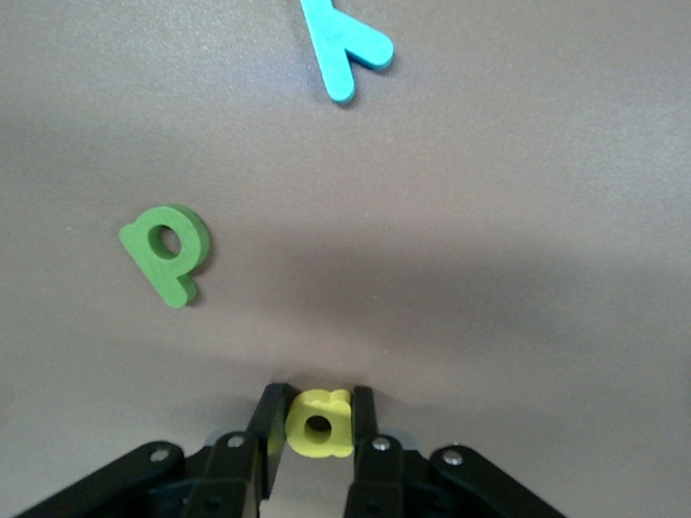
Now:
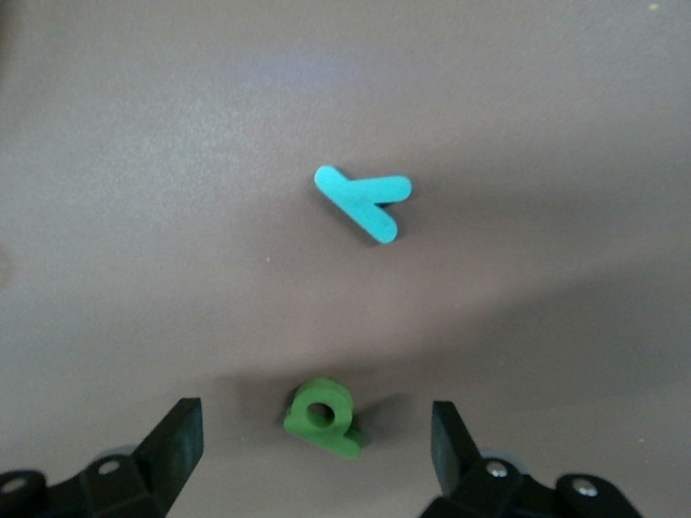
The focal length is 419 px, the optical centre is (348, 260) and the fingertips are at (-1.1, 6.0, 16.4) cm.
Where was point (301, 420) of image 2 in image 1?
[142, 236]
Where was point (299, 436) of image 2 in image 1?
[131, 253]
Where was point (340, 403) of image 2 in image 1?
[192, 241]
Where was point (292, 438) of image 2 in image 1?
[121, 251]
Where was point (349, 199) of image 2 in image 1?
[323, 28]
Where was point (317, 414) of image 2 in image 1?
[162, 239]
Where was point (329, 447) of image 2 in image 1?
[156, 282]
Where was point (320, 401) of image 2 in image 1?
[172, 227]
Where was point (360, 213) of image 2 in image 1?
[325, 49]
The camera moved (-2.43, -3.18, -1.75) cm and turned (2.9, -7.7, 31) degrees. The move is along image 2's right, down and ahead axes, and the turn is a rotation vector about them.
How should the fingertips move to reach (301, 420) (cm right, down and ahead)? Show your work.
Same point in image 1: (142, 236)
Lens distortion: small
Without the rotation = (142, 236) rotated by (-2.9, 7.7, -31) degrees = (226, 347)
Disparity in x = 226 - 301 = -75 px
Pixels from centre = 226 - 348 = -122 px
Depth = (focal length · move right - pixels from centre · move ahead) / disparity = (419 · (-2.43) - (-122) · (-1.75)) / (-75) = (-1018.17 - 213.5) / (-75) = -1231.67 / (-75) = 16.4 cm
Right of the camera = (x - centre x) · depth / focal length = (301 - 348) · 16.4 / 419 = -1.8 cm
Down from the camera = (y - centre y) · depth / focal length = (420 - 260) · 16.4 / 419 = 6.3 cm
From the fingertips = (right, down, depth) - fingertips = (-1.8, 6.3, 16.4) - (-1.1, 6.0, 16.4) = (-0.7, 0.3, 0.0) cm
Between the fingers? yes
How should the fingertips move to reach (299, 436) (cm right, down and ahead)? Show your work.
Same point in image 1: (131, 253)
Lens distortion: small
Without the rotation = (131, 253) rotated by (-2.9, 7.7, -31) degrees = (225, 366)
Disparity in x = 225 - 299 = -74 px
Pixels from centre = 225 - 348 = -123 px
Depth = (focal length · move right - pixels from centre · move ahead) / disparity = (419 · (-2.43) - (-123) · (-1.75)) / (-74) = (-1018.17 - 215.25) / (-74) = -1233.42 / (-74) = 16.7 cm
Right of the camera = (x - centre x) · depth / focal length = (299 - 348) · 16.7 / 419 = -2.0 cm
Down from the camera = (y - centre y) · depth / focal length = (436 - 260) · 16.7 / 419 = 7.0 cm
From the fingertips = (right, down, depth) - fingertips = (-2.0, 7.0, 16.7) - (-1.1, 6.0, 16.4) = (-0.9, 1.0, 0.3) cm
Between the fingers? maybe
